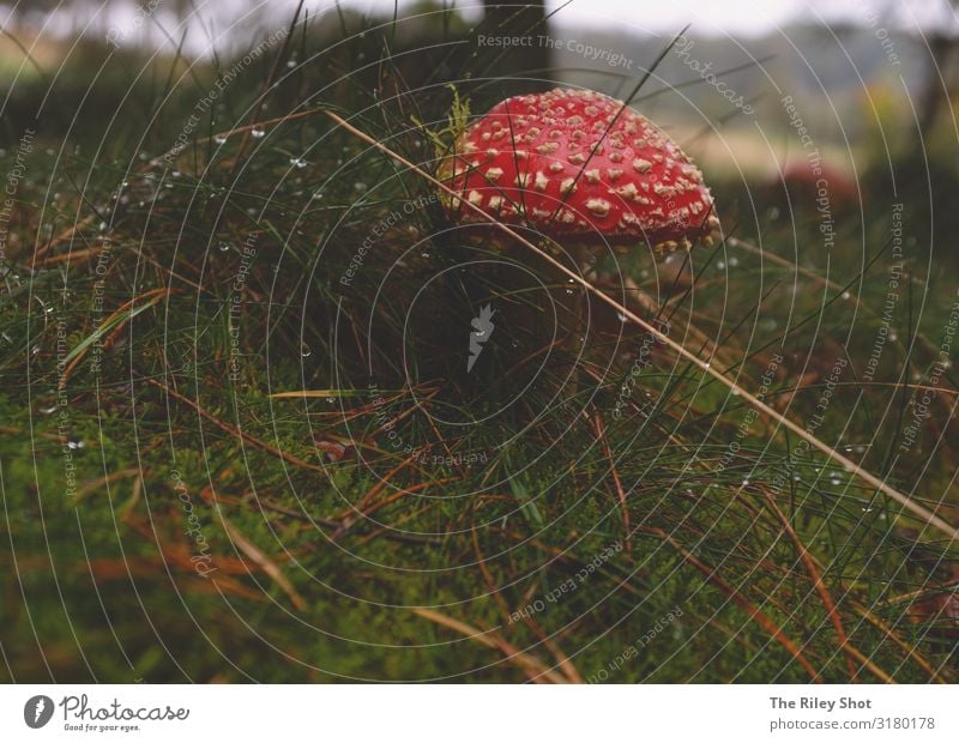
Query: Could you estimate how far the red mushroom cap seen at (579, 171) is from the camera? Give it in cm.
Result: 38.2 cm.
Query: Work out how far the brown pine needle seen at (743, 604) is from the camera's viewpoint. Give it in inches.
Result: 13.7 in.
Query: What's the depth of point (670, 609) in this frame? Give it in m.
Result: 0.339 m.
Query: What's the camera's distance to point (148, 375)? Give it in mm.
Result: 375 mm.
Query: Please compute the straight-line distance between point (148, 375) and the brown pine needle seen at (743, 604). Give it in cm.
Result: 23.8 cm.
